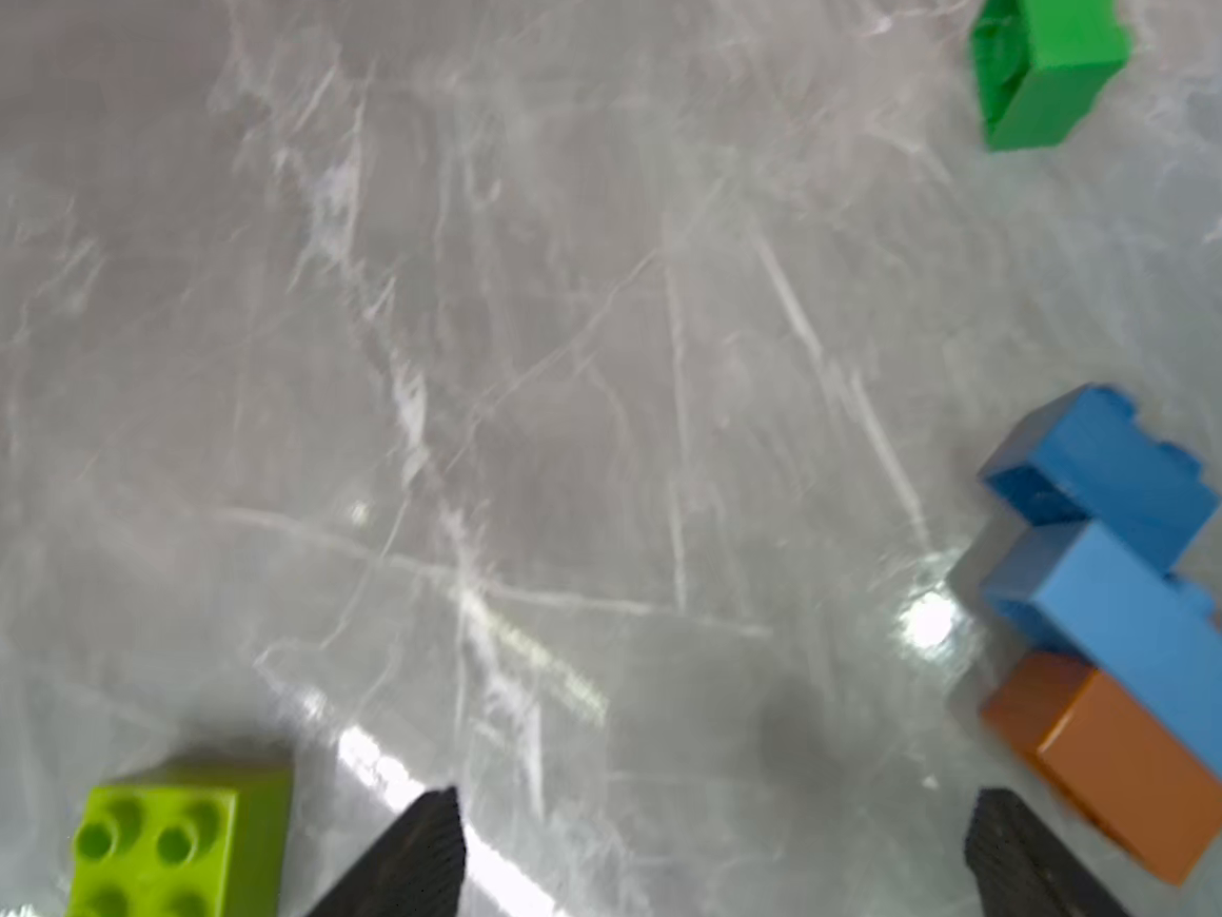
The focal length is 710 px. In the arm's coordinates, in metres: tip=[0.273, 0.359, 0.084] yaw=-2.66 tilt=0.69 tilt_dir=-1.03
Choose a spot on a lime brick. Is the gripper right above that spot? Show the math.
Lime brick: at (176, 872)
Where the gripper would land: (735, 735)
Gap right in the image ≈ -0.111 m
Gap up in the image ≈ -0.022 m
Image right, in the arm's axes = (cos(yaw), sin(yaw)) = (cos(-2.66), sin(-2.66)) = (-0.886, -0.463)
Image up, in the arm's axes = (-sin(yaw), cos(yaw)) = (0.463, -0.886)
Move = gap right · image right + gap up · image up = -0.111 · (-0.886, -0.463) + (-0.022) · (0.463, -0.886) = (0.088, 0.071) m
New position = tip + move = (0.273, 0.359) + (0.088, 0.071) = (0.361, 0.430) m
Length of the move = √(0.088² + 0.071²) = 0.113 m
Lined up (within 0.02 m)? 0.113 ≥ 0.02, so no
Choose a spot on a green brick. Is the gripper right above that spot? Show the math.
Green brick: at (1046, 39)
Where the gripper would land: (735, 735)
Gap right in the image ≈ 0.068 m
Gap up in the image ≈ 0.138 m
Image right, in the arm's axes = (cos(yaw), sin(yaw)) = (cos(-2.66), sin(-2.66)) = (-0.886, -0.463)
Image up, in the arm's axes = (-sin(yaw), cos(yaw)) = (0.463, -0.886)
Move = gap right · image right + gap up · image up = 0.068 · (-0.886, -0.463) + 0.138 · (0.463, -0.886) = (0.004, -0.154) m
New position = tip + move = (0.273, 0.359) + (0.004, -0.154) = (0.277, 0.205) m
Length of the move = √(0.004² + (-0.154)²) = 0.154 m
Lined up (within 0.02 m)? 0.154 ≥ 0.02, so no
